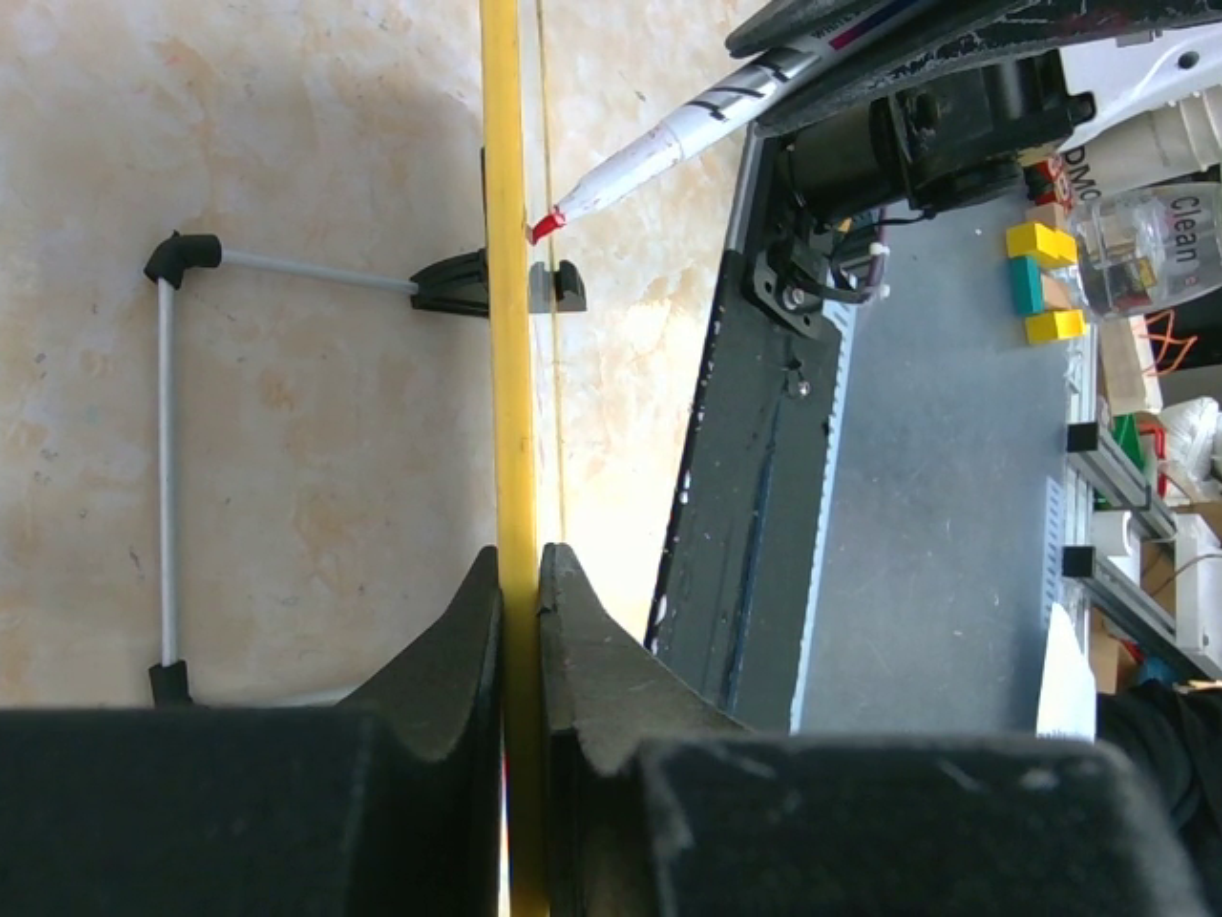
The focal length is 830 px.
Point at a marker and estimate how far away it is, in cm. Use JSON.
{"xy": [785, 67], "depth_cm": 16.5}
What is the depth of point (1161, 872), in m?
0.030
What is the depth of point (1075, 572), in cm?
73.7
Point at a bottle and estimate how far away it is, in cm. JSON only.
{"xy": [1173, 239], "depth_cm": 75.3}
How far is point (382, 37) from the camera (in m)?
0.329
